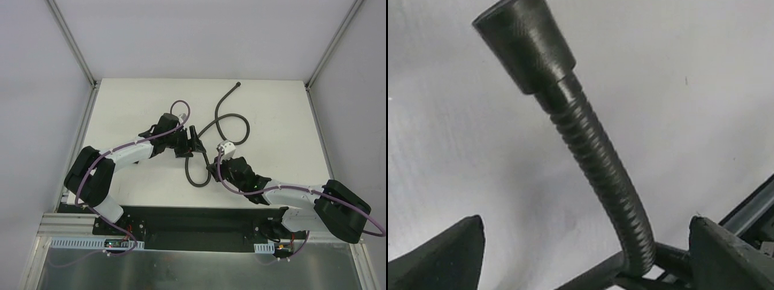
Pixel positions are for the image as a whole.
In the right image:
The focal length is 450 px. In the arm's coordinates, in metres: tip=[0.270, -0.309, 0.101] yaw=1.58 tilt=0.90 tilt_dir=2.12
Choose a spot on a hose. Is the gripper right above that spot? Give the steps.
Hose: pixel (600, 161)
Spot straight below the gripper: (446, 152)
Gap right in the picture: about 0.007 m
Gap up in the picture: about 0.021 m
Picture right, in the arm's axes = (cos(yaw), sin(yaw)) = (cos(1.58), sin(1.58)) = (-0.009, 1.000)
Picture up, in the arm's axes = (-sin(yaw), cos(yaw)) = (-1.000, -0.009)
Move = gap right * picture right + gap up * picture up = 0.007 * (-0.009, 1.000) + 0.021 * (-1.000, -0.009) = (-0.021, 0.007) m
Target = tip + move = (0.270, -0.309) + (-0.021, 0.007) = (0.249, -0.302) m
Distance to move = sqrt((-0.021)^2 + 0.007^2) = 0.022 m
Lined up (within 0.02 m)? 0.022 >= 0.02, so no
